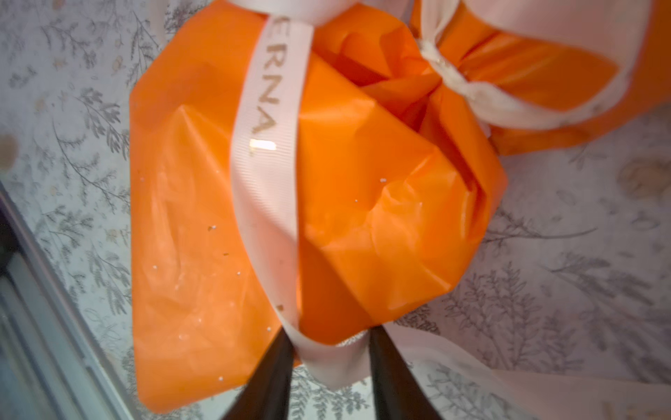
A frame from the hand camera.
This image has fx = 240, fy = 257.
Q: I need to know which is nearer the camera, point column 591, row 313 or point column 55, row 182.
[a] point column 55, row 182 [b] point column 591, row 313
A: [b]
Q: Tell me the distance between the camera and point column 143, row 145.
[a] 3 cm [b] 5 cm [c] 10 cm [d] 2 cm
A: [c]
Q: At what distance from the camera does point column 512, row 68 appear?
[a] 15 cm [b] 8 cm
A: [b]
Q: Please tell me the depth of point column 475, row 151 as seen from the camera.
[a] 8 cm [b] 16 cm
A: [a]
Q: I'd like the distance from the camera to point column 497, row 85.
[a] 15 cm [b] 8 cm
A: [b]
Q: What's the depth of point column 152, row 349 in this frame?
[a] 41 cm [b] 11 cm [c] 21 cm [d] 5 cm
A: [b]
